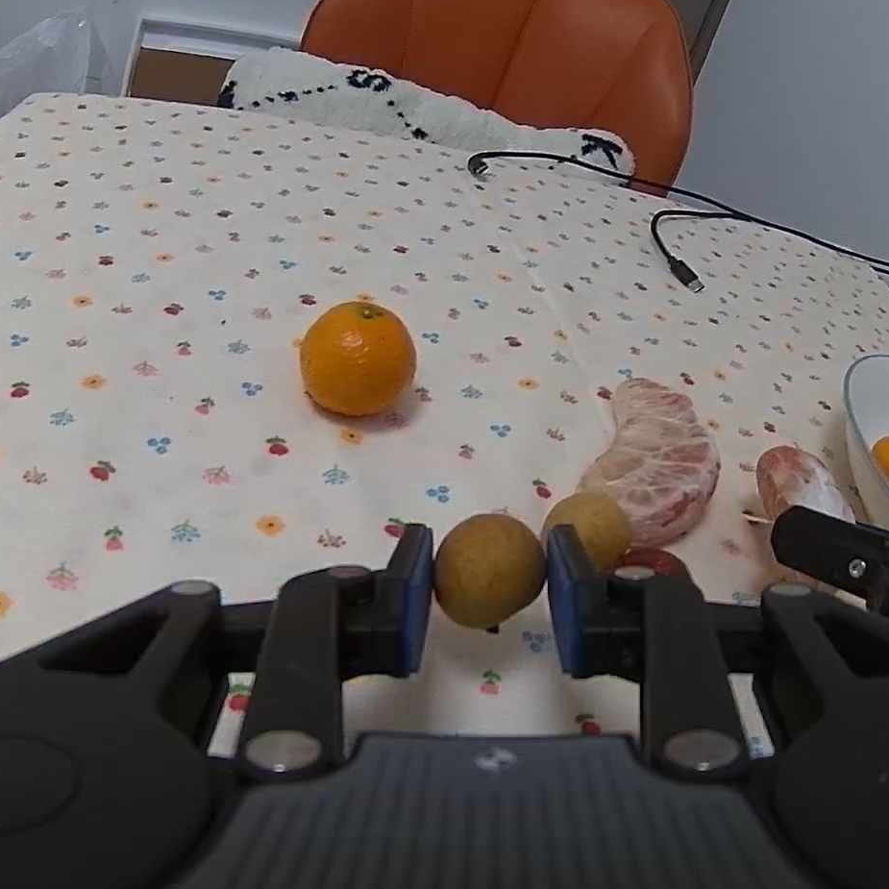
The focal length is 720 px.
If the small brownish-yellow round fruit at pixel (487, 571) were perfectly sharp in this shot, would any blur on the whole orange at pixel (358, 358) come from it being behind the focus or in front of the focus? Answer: behind the focus
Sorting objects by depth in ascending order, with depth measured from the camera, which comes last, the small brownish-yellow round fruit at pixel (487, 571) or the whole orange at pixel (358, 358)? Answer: the whole orange
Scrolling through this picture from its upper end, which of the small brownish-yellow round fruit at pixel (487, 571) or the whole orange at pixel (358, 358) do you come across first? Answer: the whole orange
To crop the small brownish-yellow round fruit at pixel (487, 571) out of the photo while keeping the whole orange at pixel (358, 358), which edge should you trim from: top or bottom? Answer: bottom
